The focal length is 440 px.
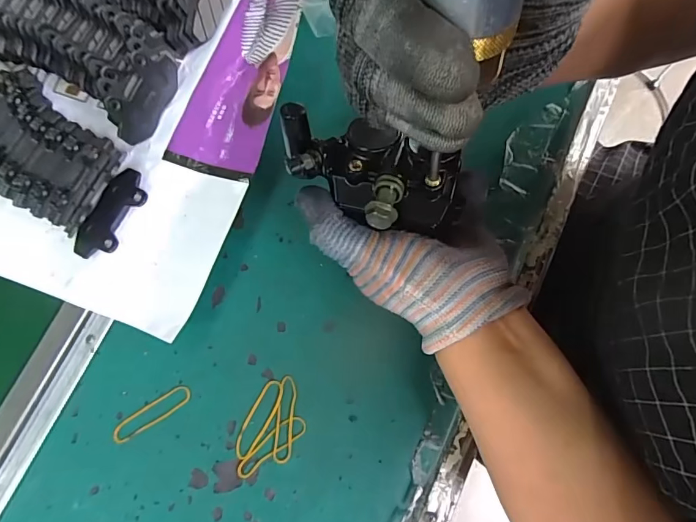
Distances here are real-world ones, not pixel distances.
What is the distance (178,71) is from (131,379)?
0.25 m

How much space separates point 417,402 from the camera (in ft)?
1.03

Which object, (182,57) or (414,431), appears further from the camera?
(182,57)

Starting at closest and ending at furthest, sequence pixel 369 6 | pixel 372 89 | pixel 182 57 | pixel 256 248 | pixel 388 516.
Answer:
pixel 369 6
pixel 372 89
pixel 388 516
pixel 256 248
pixel 182 57

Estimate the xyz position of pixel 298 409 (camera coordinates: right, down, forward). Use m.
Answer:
(-0.036, 0.108, 0.316)

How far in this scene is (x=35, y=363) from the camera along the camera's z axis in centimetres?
33.0

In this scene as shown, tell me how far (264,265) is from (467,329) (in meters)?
0.18

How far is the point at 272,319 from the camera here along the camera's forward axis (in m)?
0.33

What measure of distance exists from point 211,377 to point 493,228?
24.3cm

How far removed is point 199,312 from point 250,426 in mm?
93

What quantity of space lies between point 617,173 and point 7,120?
533 millimetres

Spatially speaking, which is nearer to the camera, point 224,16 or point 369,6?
point 369,6

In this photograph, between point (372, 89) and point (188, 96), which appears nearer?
point (372, 89)

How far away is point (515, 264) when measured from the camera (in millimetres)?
335

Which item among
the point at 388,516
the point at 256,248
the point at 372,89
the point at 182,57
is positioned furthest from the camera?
the point at 182,57

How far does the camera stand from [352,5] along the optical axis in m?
0.13

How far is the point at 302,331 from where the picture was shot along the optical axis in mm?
330

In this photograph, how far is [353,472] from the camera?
30.4 centimetres

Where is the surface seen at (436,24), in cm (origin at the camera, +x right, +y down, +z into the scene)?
(2.6, -6.8, 12.8)

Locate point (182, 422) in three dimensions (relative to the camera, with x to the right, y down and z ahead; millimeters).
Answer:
(-119, 117, 317)

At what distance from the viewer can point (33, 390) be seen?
0.33m

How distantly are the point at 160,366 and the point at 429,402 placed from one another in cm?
20.0

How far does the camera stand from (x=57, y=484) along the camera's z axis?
1.017 ft
